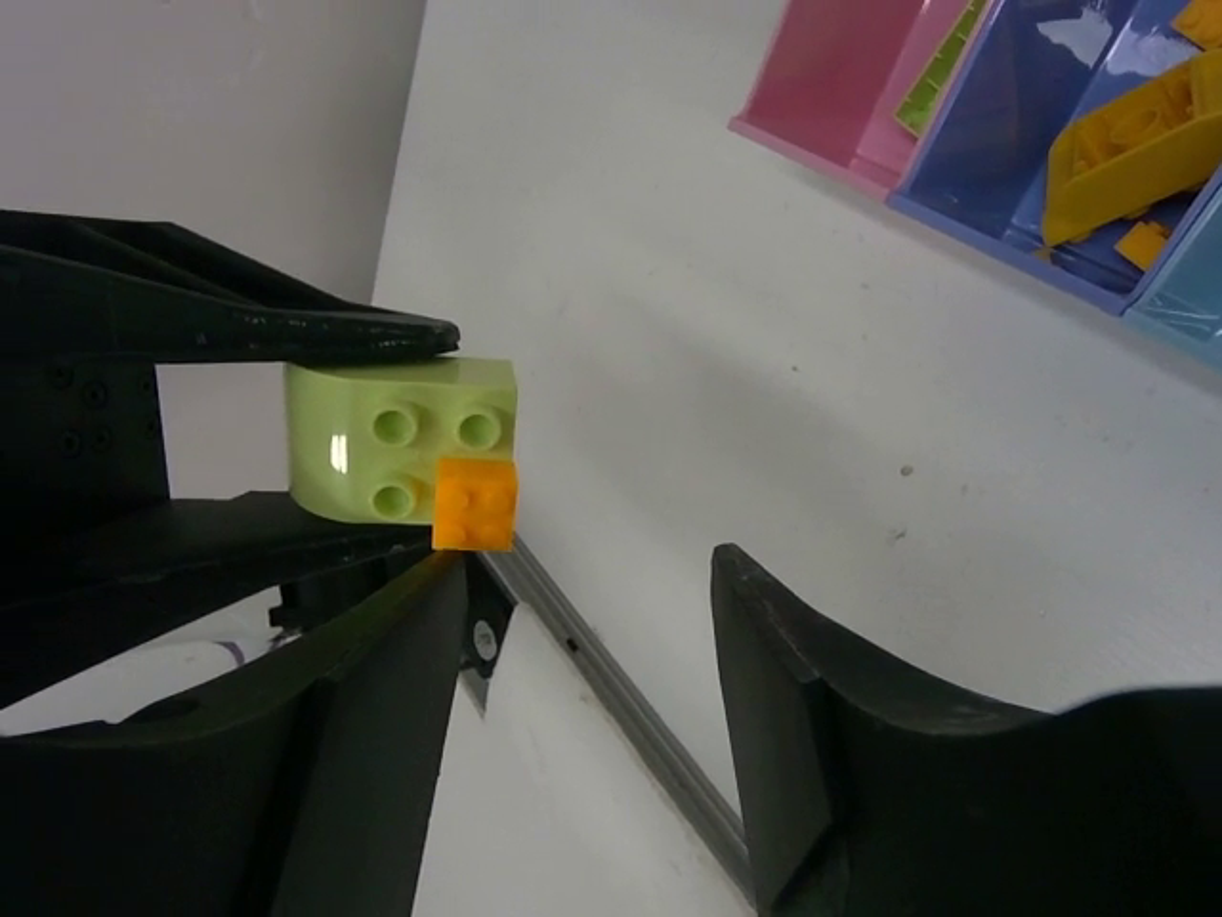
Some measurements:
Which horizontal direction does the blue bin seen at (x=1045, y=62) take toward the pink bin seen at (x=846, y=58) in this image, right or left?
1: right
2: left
2
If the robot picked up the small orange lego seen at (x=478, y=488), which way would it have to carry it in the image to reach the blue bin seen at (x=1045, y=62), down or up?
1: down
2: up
2
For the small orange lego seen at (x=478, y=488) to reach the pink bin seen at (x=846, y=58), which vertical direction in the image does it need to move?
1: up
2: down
1
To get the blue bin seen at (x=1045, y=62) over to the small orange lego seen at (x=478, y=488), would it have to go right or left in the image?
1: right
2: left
2
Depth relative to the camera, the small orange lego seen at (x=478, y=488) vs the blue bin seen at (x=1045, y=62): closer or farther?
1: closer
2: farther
1
